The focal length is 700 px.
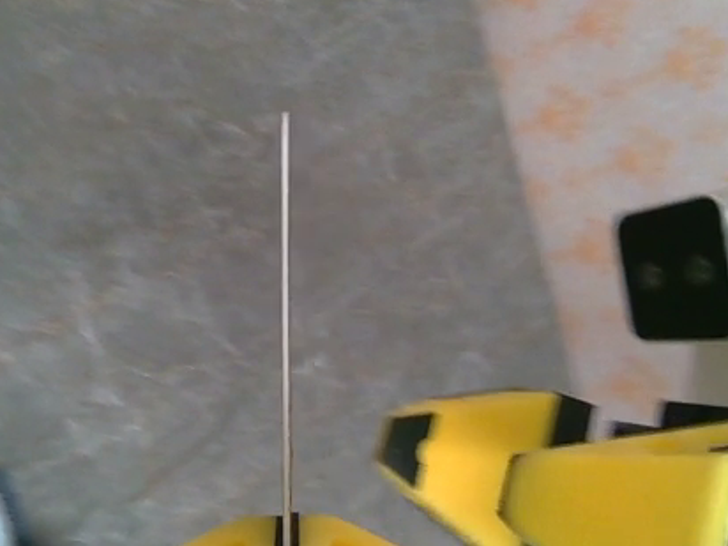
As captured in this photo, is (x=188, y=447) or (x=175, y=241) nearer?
(x=188, y=447)

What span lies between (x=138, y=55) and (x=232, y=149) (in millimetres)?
75

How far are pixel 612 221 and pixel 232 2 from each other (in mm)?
433

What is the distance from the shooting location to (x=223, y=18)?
0.433 meters

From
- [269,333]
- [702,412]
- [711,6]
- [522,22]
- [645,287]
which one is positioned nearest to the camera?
[702,412]

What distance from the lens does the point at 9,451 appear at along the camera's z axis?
269 millimetres

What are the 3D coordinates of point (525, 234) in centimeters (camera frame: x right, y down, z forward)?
(15.2, -3.6, 68.8)

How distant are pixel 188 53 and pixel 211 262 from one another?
127mm

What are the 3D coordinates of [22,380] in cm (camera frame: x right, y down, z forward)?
(-14.6, 4.6, 28.0)

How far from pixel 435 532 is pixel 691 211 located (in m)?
0.329

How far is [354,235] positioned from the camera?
1.579ft

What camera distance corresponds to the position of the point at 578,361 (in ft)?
2.349

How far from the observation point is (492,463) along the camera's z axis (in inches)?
8.48

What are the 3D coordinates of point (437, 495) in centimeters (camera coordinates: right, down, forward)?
(2.1, 6.6, 20.7)

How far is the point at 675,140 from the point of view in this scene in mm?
672

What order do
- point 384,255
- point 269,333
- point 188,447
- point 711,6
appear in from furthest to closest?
point 711,6 → point 384,255 → point 269,333 → point 188,447

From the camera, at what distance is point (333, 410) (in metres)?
0.423

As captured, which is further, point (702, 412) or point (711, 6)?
point (711, 6)

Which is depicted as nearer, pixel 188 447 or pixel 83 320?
pixel 83 320

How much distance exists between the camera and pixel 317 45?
1.651 ft

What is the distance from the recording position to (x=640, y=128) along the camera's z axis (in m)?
0.692

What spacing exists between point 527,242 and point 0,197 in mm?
505

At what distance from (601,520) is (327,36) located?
0.447 meters
